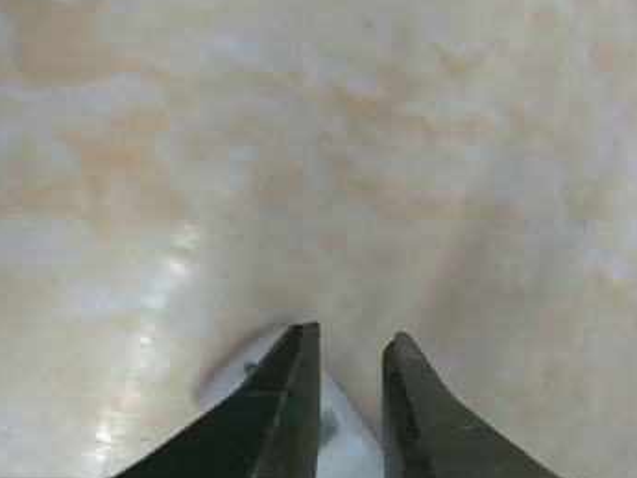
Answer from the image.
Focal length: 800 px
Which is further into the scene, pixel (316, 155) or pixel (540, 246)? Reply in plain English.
Pixel (540, 246) lies farther out.
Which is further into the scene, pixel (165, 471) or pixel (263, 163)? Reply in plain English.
Pixel (263, 163) lies farther out.
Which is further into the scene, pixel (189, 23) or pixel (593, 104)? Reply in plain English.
Pixel (593, 104) lies farther out.
